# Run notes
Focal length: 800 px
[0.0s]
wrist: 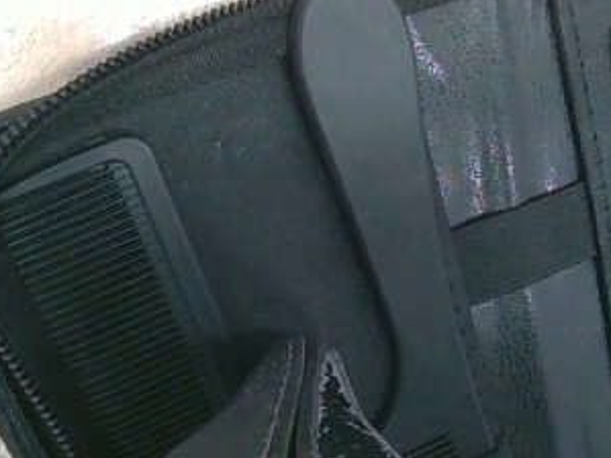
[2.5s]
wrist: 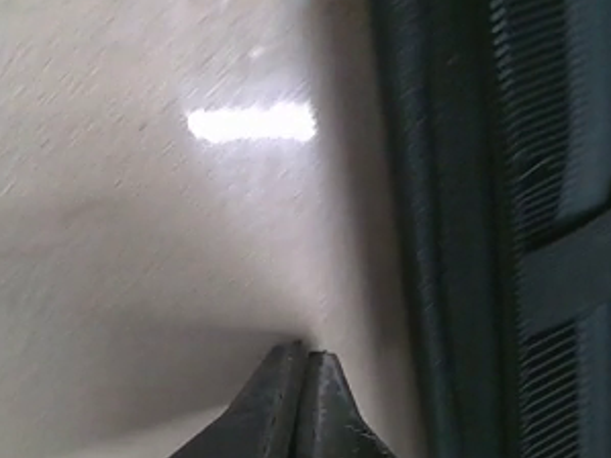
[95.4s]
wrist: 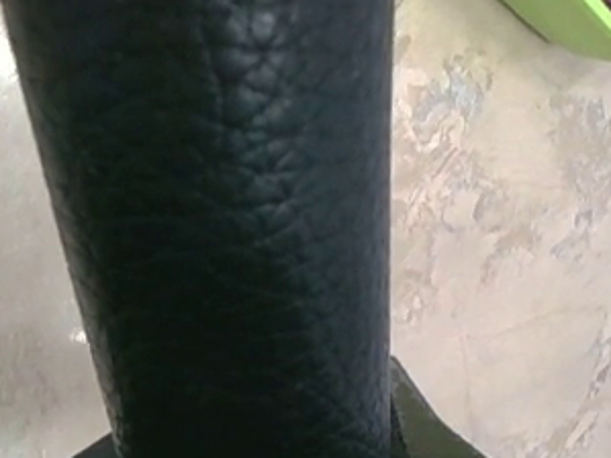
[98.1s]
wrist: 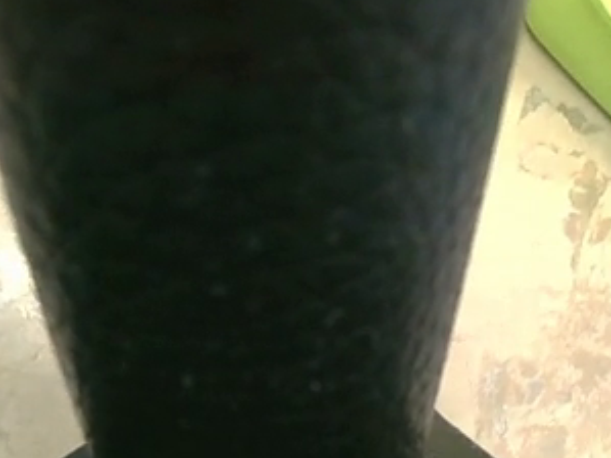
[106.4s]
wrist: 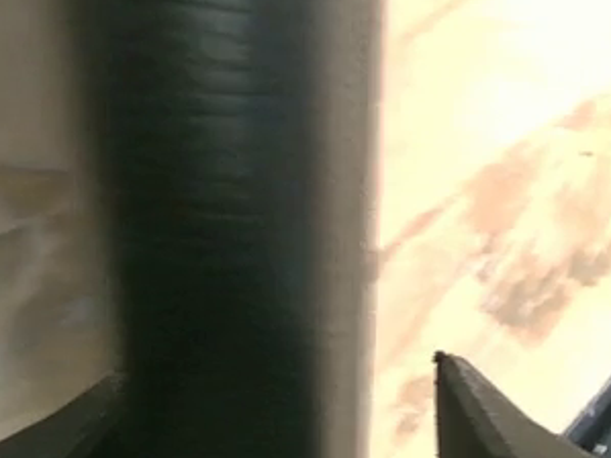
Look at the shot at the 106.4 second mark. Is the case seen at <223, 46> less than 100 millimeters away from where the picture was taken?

yes

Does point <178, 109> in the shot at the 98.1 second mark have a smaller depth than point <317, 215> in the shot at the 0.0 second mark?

yes

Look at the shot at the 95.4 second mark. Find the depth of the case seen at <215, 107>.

about 58 millimeters

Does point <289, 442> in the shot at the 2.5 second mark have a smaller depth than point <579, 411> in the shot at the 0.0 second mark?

yes

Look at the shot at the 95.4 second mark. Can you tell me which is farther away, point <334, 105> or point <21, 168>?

point <21, 168>

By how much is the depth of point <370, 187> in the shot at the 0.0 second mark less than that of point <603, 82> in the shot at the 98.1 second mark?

337 millimeters

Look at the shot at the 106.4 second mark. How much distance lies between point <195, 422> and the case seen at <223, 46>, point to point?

about 48 millimeters

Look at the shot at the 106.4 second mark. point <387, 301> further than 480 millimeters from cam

no

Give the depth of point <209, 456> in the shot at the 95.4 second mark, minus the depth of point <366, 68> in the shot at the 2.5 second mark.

-59 millimeters

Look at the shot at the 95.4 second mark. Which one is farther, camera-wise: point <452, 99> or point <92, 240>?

point <452, 99>

